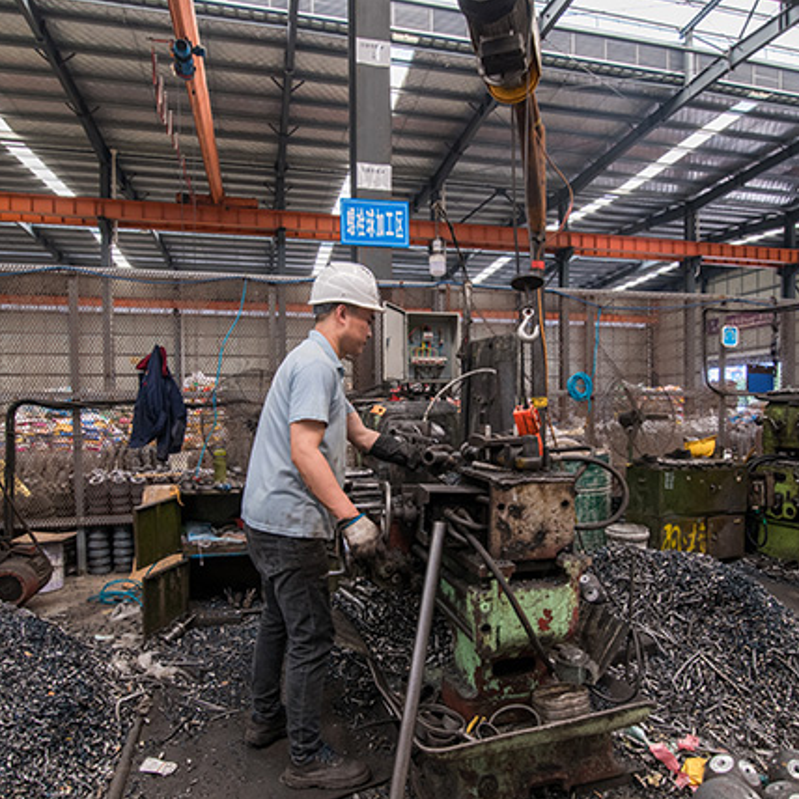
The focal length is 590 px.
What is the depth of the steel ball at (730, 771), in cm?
208.5
